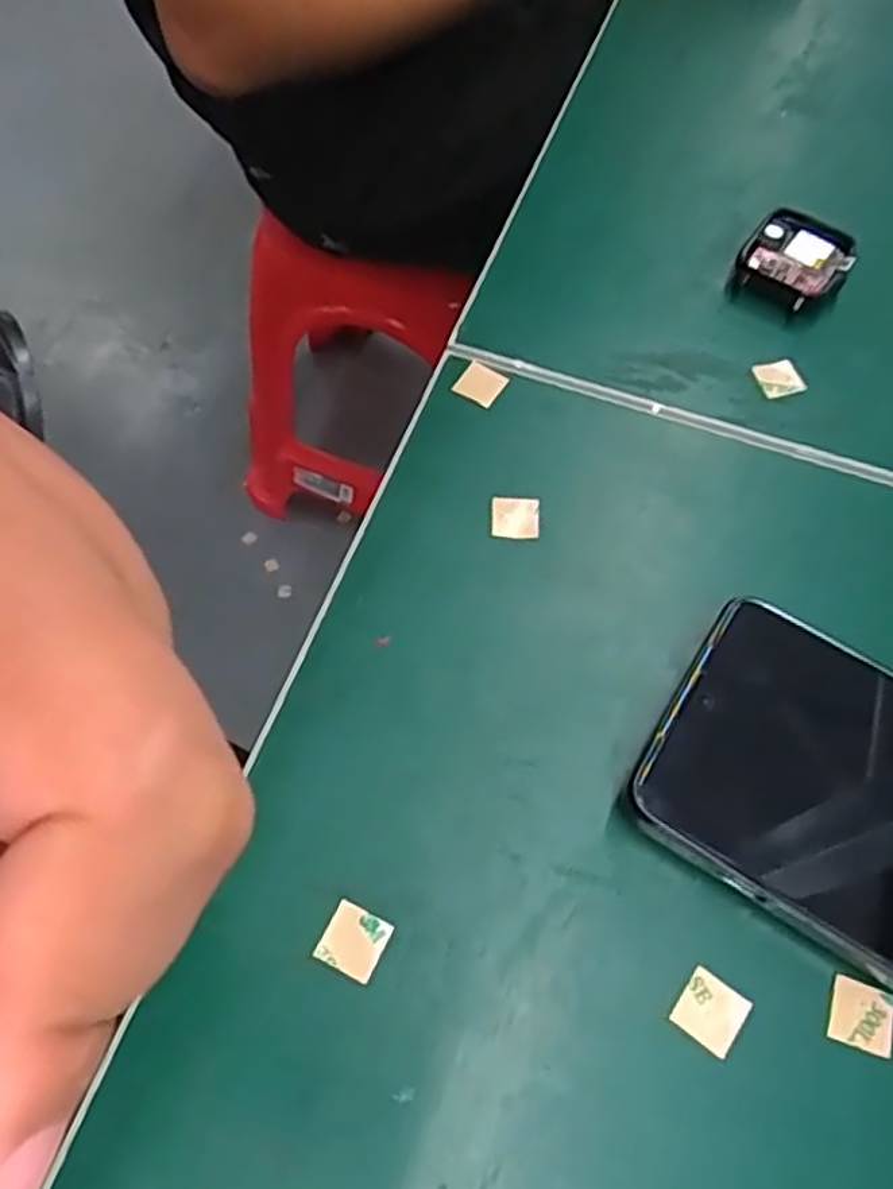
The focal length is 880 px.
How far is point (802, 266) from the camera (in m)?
0.332
